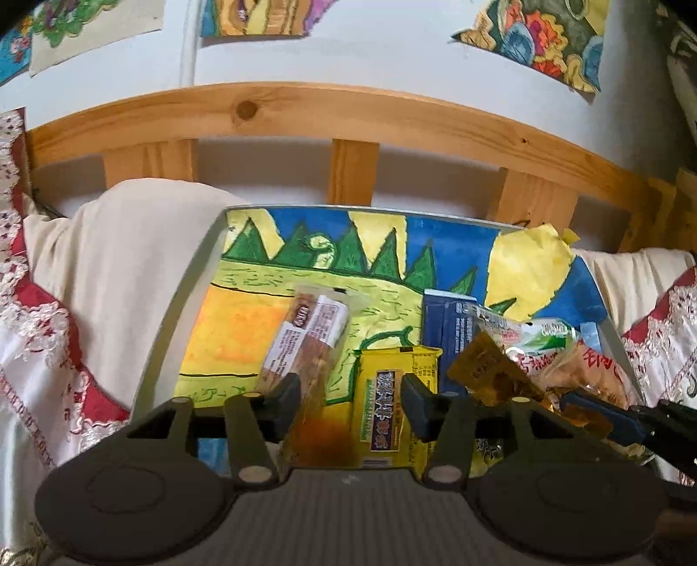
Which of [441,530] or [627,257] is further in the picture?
[627,257]

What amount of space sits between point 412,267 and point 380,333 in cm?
8.0

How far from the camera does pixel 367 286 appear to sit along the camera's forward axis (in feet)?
0.89

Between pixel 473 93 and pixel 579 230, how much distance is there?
0.753 ft

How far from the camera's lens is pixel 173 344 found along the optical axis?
0.20 metres

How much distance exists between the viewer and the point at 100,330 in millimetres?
185

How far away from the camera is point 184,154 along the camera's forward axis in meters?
0.27

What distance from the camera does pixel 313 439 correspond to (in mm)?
184

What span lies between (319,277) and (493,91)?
310 mm

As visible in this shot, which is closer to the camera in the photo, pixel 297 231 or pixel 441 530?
pixel 441 530

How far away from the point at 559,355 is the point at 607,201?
0.29 m

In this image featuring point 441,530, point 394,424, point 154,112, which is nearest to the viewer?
point 441,530

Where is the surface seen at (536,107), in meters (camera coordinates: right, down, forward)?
(0.239, -0.252, 0.309)

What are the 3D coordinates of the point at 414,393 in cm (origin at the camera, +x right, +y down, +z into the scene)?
(2.4, 3.4, 11.6)

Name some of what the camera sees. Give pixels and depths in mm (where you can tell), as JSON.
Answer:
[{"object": "grey tray", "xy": [185, 311], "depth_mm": 223}, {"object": "yellow packet", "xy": [387, 405], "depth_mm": 184}, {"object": "cream pillow", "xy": [130, 261], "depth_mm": 220}, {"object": "dark blue box", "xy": [448, 330], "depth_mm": 236}, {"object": "clear-wrapped biscuit pack", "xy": [304, 343]}, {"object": "slatted wooden headboard", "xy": [304, 109], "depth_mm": 257}]

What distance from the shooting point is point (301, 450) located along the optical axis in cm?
17.8

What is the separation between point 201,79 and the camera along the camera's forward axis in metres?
0.28

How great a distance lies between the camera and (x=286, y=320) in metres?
0.21
